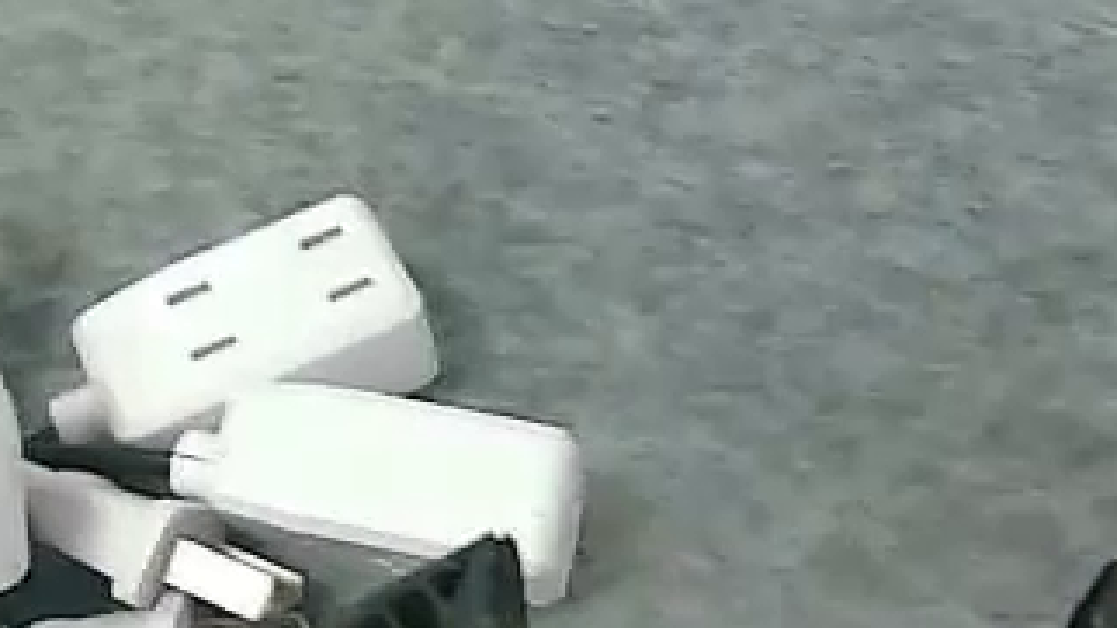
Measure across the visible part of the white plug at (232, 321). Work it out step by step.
Actual span ~ 5.0 cm
Endpoints: (76, 353), (413, 286)
Span in the image = sqrt((413 - 76)**2 + (353 - 286)**2) = 344 px
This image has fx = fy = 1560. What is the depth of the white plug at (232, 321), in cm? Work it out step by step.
Distance = focal length * actual span / span in the image = 1560 * 5.0 / 344 = 22.7 cm
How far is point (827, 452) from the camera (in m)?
0.239
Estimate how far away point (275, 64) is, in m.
0.293
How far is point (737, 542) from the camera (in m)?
0.227
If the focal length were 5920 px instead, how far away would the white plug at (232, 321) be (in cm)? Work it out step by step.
Distance = focal length * actual span / span in the image = 5920 * 5.0 / 344 = 86.0 cm
